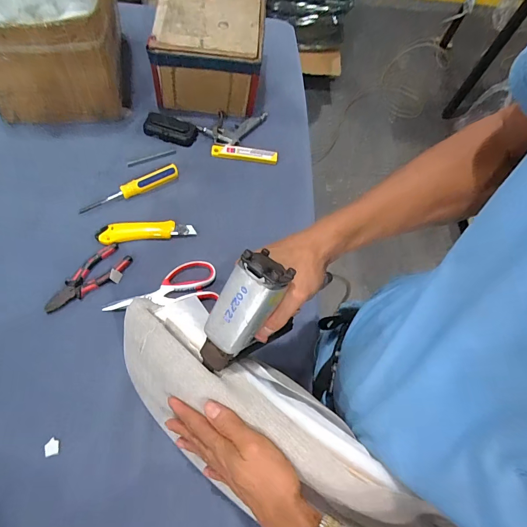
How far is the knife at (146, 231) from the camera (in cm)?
60.8
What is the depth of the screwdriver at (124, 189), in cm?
63.4
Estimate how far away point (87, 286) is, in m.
0.56
